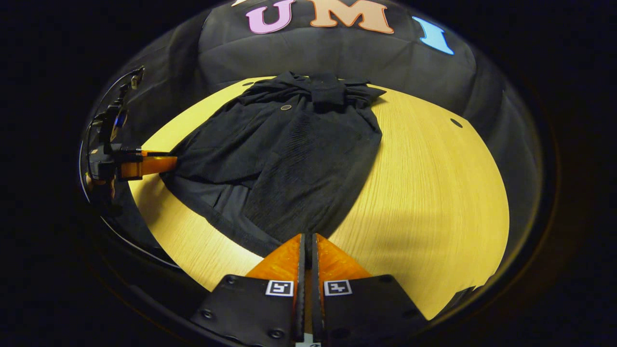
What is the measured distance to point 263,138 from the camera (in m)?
0.22

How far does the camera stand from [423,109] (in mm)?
370

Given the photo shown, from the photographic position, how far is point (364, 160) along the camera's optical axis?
20.5cm

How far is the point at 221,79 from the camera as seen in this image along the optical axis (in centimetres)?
68.9

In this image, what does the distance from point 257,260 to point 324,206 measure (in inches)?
3.75

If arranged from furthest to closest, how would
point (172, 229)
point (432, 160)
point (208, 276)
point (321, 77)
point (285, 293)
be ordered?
point (321, 77)
point (432, 160)
point (172, 229)
point (208, 276)
point (285, 293)

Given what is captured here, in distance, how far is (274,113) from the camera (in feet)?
0.87

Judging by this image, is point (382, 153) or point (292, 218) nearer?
point (292, 218)

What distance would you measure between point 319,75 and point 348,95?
89mm

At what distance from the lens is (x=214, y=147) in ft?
0.74

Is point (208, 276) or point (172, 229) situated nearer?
point (208, 276)

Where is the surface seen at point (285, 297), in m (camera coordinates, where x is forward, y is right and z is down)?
(0.057, -0.009, 0.058)

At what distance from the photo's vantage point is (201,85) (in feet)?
2.34

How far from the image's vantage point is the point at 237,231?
15.5 centimetres

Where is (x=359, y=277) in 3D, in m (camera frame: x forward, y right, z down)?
(0.078, 0.033, 0.061)

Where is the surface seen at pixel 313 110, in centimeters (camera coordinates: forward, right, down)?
(28.4, 1.7, -17.7)

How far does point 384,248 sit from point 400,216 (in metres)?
0.05

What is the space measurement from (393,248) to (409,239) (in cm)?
2.6

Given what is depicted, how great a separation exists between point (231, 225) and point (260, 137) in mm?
148

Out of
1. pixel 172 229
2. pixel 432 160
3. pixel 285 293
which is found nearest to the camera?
pixel 285 293

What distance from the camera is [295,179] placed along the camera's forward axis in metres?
0.19

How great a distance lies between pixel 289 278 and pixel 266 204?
0.10 m

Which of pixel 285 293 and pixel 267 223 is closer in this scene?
pixel 285 293
